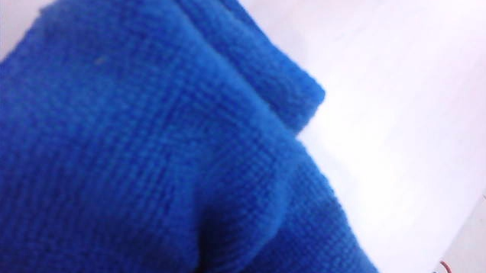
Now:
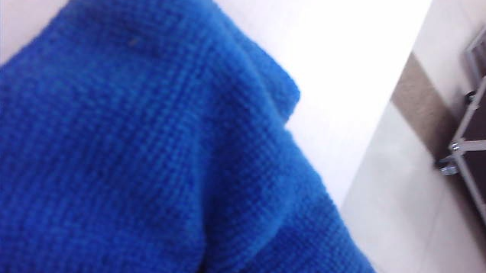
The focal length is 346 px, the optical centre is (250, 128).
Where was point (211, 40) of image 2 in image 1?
moved
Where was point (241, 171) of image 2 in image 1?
moved
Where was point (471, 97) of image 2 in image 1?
out of view
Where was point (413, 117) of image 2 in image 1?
out of view
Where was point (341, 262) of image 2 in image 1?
moved
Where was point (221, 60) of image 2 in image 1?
moved
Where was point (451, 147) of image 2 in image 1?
out of view
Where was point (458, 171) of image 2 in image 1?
out of view
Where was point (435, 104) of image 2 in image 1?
out of view
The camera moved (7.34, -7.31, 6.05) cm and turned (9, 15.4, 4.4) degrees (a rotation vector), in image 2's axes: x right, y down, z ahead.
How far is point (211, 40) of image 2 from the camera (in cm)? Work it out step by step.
Same point in image 1: it moved, so can't triangulate
Estimated depth ~ 7.7 cm
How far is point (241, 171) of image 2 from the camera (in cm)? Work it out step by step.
Same point in image 1: it moved, so can't triangulate
Estimated depth ~ 8.0 cm
